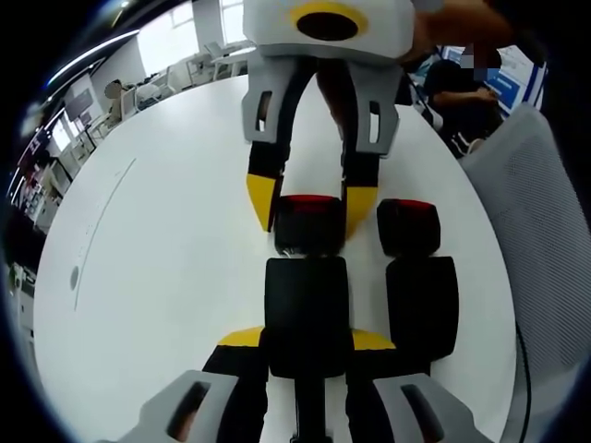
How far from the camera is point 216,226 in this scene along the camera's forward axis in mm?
167

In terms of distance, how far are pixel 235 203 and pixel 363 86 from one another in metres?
0.15

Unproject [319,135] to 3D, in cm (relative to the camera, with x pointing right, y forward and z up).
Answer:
(2.0, 23.2, 13.0)

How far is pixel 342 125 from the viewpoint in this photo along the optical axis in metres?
0.12

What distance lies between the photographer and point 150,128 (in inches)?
11.92

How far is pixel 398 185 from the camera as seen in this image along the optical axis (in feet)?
0.62

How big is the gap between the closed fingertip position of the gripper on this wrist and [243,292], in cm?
5.6

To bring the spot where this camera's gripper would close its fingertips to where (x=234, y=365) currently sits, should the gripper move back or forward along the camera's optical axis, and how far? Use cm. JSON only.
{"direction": "back", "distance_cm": 5.2}

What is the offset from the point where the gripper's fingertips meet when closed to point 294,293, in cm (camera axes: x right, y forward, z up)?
(-0.9, -0.7, 2.4)

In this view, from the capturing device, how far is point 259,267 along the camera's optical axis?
0.15m

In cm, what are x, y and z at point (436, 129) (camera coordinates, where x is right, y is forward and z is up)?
(58.7, 62.4, 46.3)

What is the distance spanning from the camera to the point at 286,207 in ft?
0.49

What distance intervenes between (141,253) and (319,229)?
0.18 meters

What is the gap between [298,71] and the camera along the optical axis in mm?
89

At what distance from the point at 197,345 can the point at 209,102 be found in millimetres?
450

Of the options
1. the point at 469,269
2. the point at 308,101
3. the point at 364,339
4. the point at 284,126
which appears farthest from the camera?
the point at 308,101

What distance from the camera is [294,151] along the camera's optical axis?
0.701 ft

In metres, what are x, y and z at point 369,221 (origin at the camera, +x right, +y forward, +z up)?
(0.059, 0.166, 0.011)

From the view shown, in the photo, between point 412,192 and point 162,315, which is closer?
point 162,315

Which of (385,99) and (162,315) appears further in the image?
(162,315)

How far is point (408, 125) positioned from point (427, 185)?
0.15m

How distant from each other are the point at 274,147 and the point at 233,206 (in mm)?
80

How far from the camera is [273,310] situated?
105mm

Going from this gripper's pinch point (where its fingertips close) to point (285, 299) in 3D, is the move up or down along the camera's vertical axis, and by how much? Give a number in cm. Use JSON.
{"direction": "up", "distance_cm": 2.1}

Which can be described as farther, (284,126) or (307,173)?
(307,173)

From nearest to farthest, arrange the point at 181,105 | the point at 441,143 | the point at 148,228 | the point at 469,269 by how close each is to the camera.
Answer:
the point at 469,269 < the point at 148,228 < the point at 441,143 < the point at 181,105

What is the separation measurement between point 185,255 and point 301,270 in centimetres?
11.3
